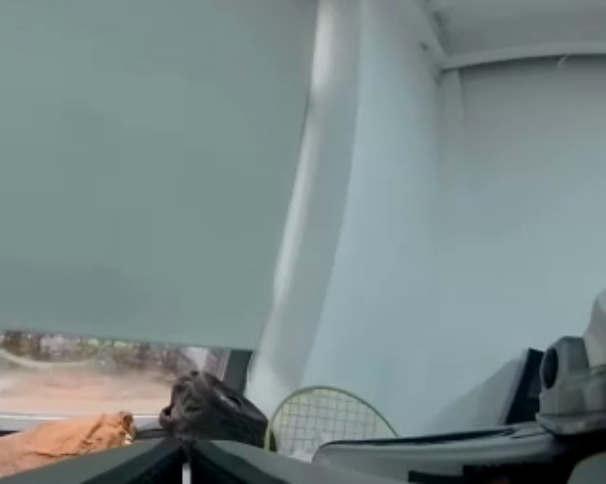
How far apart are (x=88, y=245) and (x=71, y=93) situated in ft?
1.260

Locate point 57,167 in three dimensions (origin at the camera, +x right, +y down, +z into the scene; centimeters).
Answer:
(-52.9, -20.1, 49.5)

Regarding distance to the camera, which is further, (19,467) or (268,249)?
(268,249)

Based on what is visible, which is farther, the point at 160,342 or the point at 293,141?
the point at 293,141

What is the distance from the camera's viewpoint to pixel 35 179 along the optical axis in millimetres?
454

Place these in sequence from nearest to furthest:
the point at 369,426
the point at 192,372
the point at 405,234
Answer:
1. the point at 192,372
2. the point at 369,426
3. the point at 405,234

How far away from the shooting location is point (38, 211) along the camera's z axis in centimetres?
45.9

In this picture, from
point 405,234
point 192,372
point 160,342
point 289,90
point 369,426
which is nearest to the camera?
point 160,342

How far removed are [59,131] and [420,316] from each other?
4.731 feet

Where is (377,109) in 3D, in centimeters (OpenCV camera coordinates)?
(31.6, -53.0, 120.6)

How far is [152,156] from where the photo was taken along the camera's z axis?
2.251 ft

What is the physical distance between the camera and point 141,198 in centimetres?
66.1

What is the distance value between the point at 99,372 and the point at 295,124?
1.178 m

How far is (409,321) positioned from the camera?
123.7 cm

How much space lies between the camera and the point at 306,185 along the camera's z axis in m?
1.135

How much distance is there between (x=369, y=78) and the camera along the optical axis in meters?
1.176

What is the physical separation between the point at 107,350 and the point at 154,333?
28.1 centimetres

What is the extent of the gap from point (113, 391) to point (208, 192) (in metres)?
0.782

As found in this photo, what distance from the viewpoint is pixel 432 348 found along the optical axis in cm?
133.4

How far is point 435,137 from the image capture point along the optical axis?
1.672 meters

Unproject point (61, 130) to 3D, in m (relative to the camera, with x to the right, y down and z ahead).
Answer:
(-0.519, -0.295, 0.500)

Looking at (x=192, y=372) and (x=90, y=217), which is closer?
(x=90, y=217)

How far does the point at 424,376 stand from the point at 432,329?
8.55 inches
